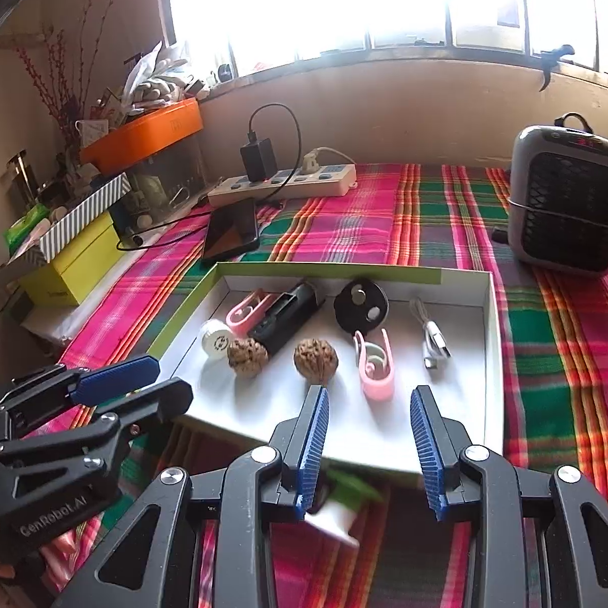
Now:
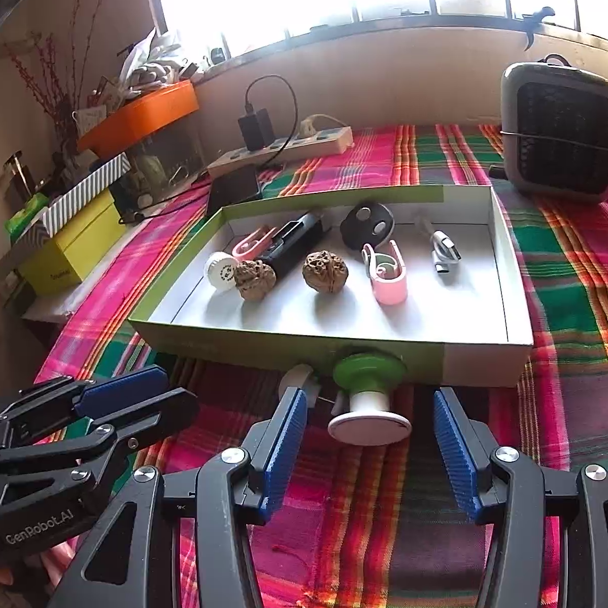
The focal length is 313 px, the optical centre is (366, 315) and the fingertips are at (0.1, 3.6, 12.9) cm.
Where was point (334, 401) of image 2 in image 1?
[319, 492]
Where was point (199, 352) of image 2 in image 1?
[195, 424]
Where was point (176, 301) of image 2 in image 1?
[172, 361]
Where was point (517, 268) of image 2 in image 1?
[503, 369]
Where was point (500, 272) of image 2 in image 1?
[487, 372]
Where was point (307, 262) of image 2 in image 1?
[299, 351]
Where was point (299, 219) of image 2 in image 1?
[293, 291]
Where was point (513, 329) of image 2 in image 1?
[490, 438]
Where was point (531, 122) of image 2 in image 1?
[540, 193]
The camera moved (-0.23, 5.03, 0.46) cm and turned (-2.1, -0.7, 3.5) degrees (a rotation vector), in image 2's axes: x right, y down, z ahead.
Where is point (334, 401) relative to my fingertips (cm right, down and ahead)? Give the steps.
Same point in image 1: (319, 492)
Lens distortion: too large to triangulate
Depth by eye ≈ 13.8 cm
Right of the camera = (x - centre x) · depth / focal length = (334 - 366) · 13.8 / 313 = -1.4 cm
Down from the camera = (y - centre y) · depth / focal length = (401 - 315) · 13.8 / 313 = 3.8 cm
From the fingertips = (right, down, depth) - fingertips = (-1.4, 3.8, 13.8) - (0.1, 3.6, 12.9) = (-1.5, 0.2, 0.9) cm
Between the fingers? maybe
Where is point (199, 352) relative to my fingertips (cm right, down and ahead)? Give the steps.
Same point in image 1: (195, 424)
Lens distortion: too large to triangulate
Depth by eye ≈ 16.6 cm
Right of the camera ≈ -9.9 cm
Down from the camera ≈ 2.2 cm
From the fingertips = (right, down, depth) - fingertips = (-9.9, 2.2, 16.6) - (0.1, 3.6, 12.9) = (-10.0, -1.4, 3.7) cm
Between the fingers? no
